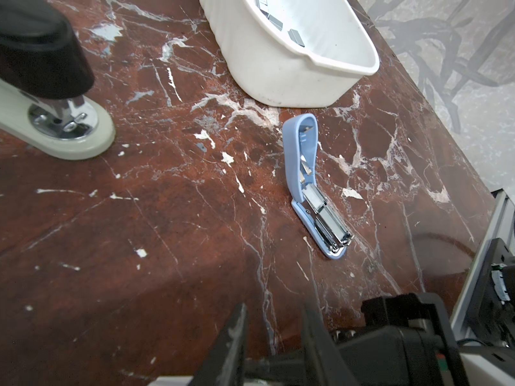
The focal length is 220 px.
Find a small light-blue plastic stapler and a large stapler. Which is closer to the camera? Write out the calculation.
Small light-blue plastic stapler: pixel (331, 235), depth ≈ 17.1 cm
Large stapler: pixel (29, 73), depth ≈ 8.2 cm
Depths: 8.2 < 17.1
Closer: large stapler
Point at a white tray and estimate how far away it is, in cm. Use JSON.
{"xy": [288, 75], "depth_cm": 17.6}
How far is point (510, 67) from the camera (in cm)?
43.0
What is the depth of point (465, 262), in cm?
28.1
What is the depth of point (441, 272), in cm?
24.6
